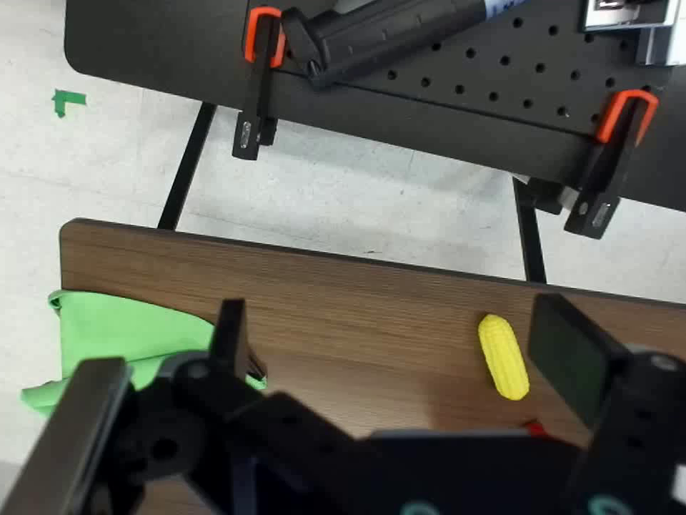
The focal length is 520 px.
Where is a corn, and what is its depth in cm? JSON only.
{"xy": [503, 356], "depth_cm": 50.0}
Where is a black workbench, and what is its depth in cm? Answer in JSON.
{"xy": [459, 143], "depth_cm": 44.5}
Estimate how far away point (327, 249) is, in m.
1.35
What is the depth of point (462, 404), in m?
0.55
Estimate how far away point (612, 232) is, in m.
1.22
